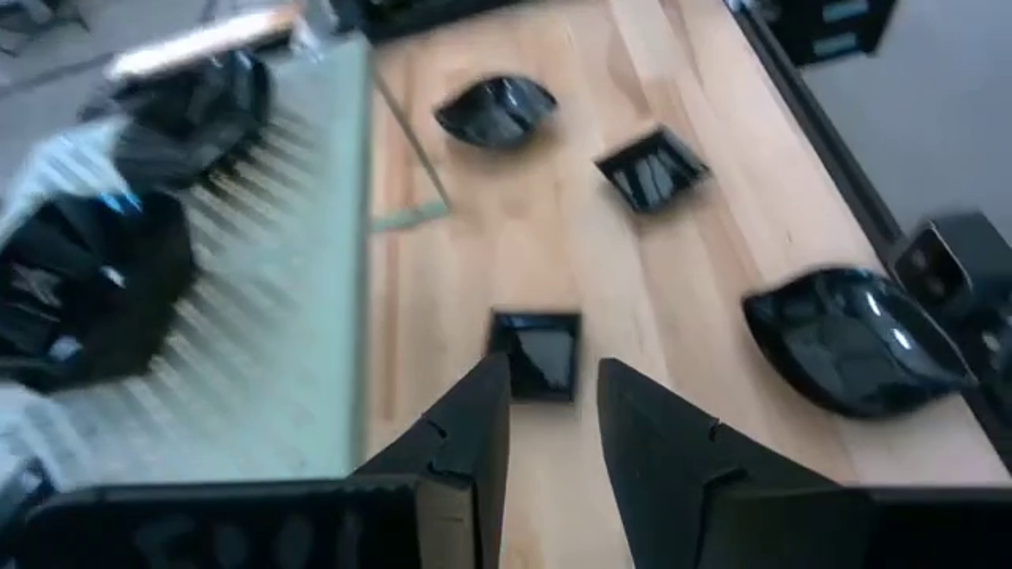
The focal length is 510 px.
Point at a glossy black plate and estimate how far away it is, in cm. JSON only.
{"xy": [851, 340], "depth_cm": 27.7}
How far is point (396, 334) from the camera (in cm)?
37.2
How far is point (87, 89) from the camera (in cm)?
255.6
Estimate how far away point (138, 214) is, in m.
0.220
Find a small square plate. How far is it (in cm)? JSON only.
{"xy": [535, 337], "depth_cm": 33.2}
